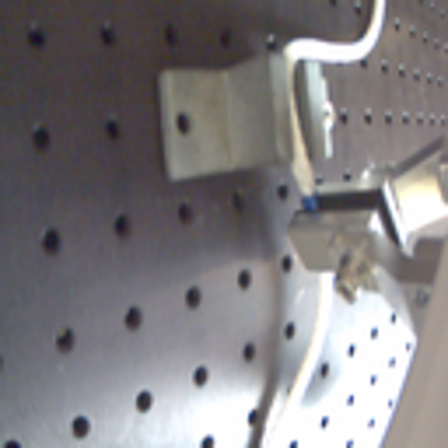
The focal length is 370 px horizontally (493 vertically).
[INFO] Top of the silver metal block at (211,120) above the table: 3 centimeters
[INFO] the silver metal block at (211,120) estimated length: 4 centimeters
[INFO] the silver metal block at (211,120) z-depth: 14 centimeters
